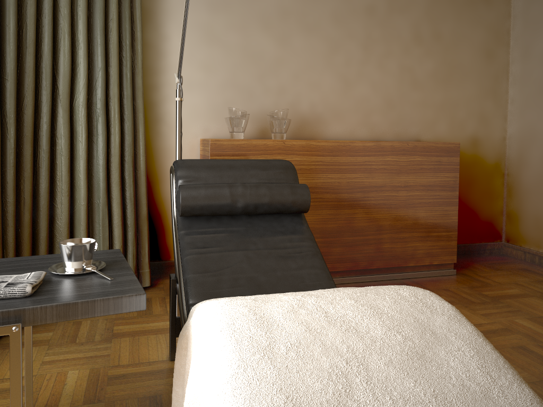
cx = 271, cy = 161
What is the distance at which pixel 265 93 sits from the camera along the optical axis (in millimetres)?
3185

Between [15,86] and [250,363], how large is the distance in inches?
70.1

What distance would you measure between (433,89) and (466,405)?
3.01m

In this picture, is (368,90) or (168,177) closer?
(168,177)

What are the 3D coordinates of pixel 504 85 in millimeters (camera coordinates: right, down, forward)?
(1856, -608, 3731)

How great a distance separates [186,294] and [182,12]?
199cm

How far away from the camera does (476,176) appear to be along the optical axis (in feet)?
12.1

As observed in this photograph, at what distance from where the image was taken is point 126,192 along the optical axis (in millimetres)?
2649

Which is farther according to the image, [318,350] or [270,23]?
[270,23]

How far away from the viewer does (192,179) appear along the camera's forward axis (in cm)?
203

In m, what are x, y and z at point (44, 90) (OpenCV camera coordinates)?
(-1.09, -0.34, 2.25)

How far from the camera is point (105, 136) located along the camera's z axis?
2.51 m

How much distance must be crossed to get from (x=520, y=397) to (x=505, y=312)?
5.91 ft

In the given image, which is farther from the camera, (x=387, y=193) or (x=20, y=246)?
(x=387, y=193)

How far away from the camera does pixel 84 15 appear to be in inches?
94.0

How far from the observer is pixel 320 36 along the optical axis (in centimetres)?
328

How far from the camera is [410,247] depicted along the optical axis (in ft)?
10.0

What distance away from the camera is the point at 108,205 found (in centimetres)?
259

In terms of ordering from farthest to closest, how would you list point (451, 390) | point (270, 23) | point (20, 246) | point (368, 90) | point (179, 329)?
point (368, 90)
point (270, 23)
point (20, 246)
point (179, 329)
point (451, 390)

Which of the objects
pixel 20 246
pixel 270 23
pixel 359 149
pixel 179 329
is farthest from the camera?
pixel 270 23

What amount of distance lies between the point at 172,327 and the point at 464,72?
291 centimetres

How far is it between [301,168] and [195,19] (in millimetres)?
1194

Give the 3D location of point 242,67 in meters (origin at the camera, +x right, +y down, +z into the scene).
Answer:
(-0.20, -0.63, 3.13)
